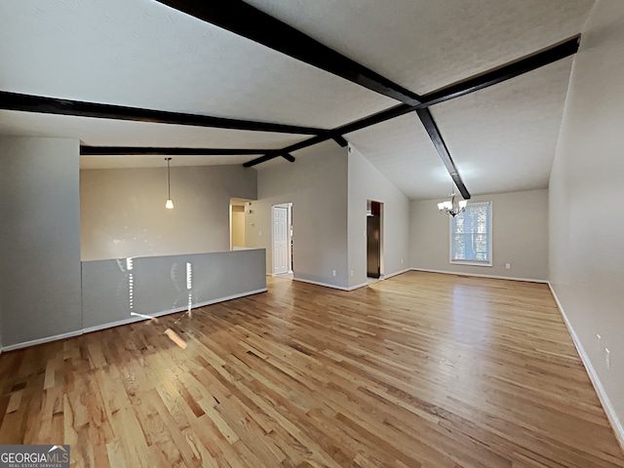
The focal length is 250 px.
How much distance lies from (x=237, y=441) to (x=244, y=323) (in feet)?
6.72

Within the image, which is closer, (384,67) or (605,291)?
(605,291)

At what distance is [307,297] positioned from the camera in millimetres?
4812

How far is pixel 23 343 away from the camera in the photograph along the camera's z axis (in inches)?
114

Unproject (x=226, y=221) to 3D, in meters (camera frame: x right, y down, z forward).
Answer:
(-2.20, -0.31, 6.43)

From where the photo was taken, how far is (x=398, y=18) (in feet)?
6.19

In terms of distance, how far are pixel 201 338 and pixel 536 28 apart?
15.4 ft

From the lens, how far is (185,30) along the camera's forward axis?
163 centimetres

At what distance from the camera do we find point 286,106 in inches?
122

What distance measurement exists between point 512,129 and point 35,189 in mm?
6664

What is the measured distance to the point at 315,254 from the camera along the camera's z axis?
5938 mm

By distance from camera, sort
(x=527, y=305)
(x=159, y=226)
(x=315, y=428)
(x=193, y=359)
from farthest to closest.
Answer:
(x=159, y=226)
(x=527, y=305)
(x=193, y=359)
(x=315, y=428)

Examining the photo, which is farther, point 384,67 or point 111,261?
point 111,261

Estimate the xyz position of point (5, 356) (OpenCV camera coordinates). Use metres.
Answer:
(-3.31, 1.32, 2.69)

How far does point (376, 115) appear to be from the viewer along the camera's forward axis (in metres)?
4.05

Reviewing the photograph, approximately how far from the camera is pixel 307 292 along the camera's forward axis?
5172 millimetres

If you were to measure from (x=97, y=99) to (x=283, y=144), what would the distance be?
3.22m

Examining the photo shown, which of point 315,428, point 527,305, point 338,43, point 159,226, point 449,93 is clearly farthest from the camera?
point 159,226

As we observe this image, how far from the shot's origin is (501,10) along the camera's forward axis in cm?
195

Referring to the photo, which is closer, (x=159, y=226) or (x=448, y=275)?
(x=159, y=226)

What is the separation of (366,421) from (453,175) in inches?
226

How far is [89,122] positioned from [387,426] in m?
3.94

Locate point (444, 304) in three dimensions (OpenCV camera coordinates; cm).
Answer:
(234, 125, 442)
